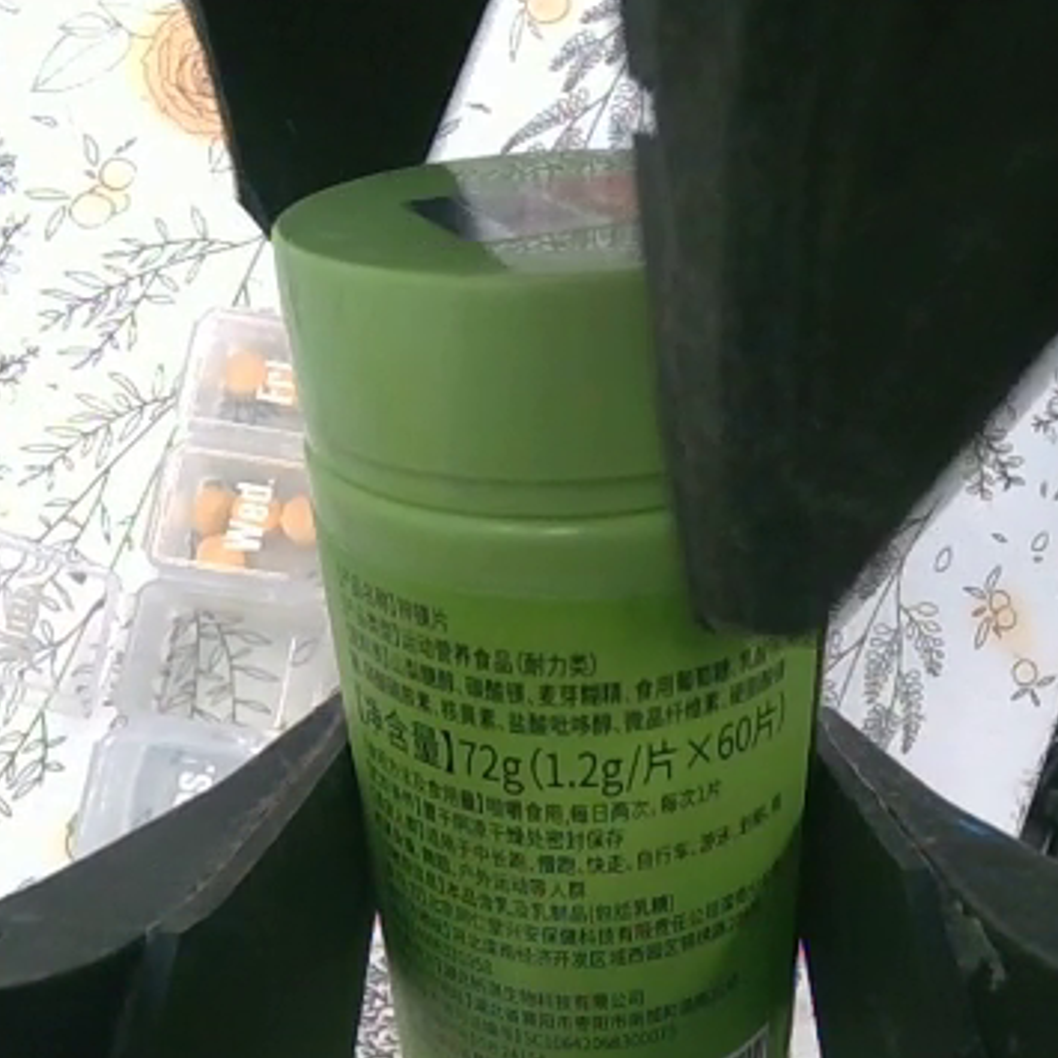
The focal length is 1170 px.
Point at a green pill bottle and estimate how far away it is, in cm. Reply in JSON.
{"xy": [582, 761], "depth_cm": 9.7}
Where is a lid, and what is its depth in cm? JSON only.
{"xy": [463, 299], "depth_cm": 8.0}
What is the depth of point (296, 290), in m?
0.090
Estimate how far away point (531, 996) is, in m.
0.112
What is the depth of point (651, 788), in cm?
10.0
